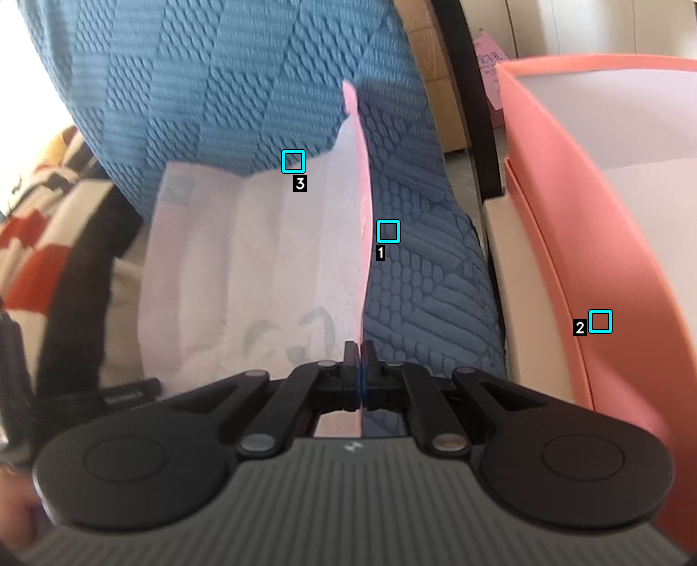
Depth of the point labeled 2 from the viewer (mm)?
124
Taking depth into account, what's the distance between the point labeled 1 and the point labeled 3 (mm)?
118
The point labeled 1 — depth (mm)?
270
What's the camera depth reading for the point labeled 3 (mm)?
300
